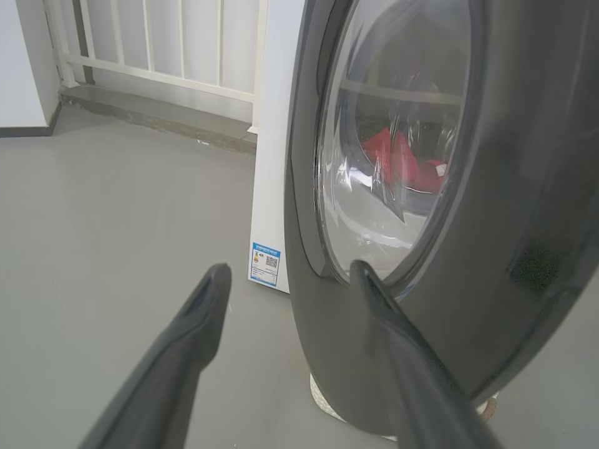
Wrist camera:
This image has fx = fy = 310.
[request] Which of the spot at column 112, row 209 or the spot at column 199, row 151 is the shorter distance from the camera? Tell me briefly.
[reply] Should be the spot at column 112, row 209.
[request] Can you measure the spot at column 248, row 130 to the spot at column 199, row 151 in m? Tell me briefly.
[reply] Best guess: 0.22 m.
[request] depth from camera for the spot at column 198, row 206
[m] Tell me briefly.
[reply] Maybe 0.91 m.
